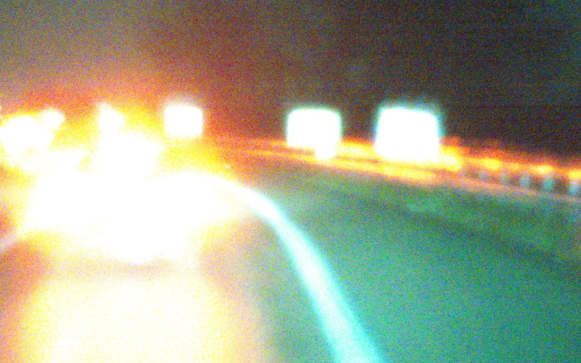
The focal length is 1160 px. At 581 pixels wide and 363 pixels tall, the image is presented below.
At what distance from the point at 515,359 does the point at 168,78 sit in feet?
157

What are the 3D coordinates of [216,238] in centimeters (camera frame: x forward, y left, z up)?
(1274, 82, -62)

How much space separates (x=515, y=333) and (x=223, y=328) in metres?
2.40

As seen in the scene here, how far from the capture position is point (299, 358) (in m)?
8.26

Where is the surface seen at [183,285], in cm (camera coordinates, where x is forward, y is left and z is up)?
(1212, 112, -109)

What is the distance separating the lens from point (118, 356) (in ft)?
27.1

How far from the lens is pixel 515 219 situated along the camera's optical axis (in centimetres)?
1895

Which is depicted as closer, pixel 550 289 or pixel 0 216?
pixel 550 289

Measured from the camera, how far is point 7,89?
74.2 metres

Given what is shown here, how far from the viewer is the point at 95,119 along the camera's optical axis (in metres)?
61.7

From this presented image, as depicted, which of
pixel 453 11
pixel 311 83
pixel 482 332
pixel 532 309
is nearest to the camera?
pixel 482 332

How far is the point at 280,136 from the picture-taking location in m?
40.5

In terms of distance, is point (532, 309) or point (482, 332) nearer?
point (482, 332)

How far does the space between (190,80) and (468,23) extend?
2037cm

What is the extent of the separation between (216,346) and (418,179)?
75.1 ft

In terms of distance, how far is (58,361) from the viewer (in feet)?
27.0

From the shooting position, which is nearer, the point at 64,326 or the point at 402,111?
the point at 64,326

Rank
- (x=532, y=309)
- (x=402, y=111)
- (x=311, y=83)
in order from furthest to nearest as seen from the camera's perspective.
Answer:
1. (x=311, y=83)
2. (x=402, y=111)
3. (x=532, y=309)

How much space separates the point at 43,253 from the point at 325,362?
5217mm

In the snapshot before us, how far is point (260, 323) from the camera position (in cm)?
985

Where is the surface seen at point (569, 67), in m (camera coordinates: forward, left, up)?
(38.76, -9.33, 3.80)

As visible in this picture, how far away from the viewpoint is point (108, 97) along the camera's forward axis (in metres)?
61.8

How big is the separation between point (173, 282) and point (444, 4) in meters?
26.4
